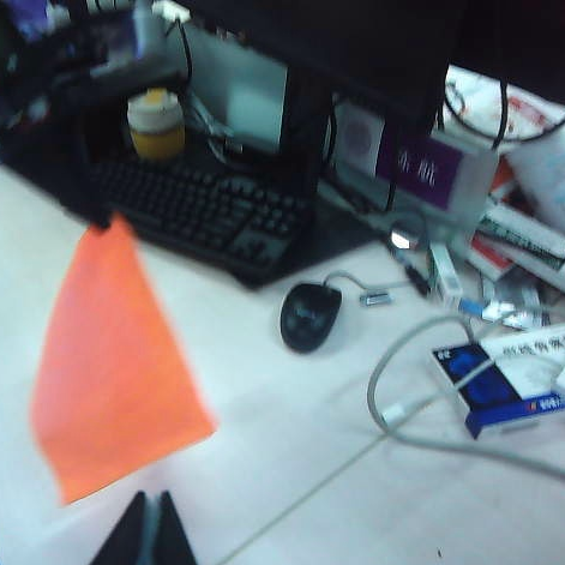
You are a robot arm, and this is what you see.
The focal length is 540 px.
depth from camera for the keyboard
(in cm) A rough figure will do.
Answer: 71
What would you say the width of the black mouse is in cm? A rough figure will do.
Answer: 6
